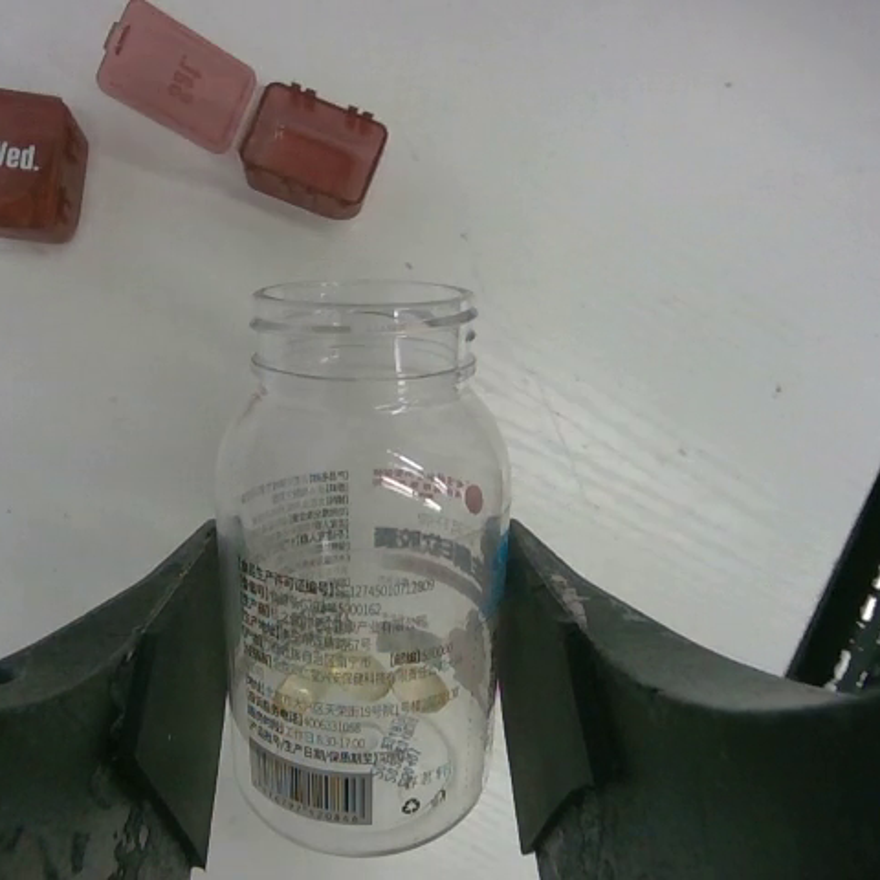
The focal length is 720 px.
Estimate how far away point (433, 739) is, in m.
0.113
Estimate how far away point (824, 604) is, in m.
0.233
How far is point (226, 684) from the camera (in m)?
0.126
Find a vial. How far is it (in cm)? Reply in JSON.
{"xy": [362, 462], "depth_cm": 10.4}
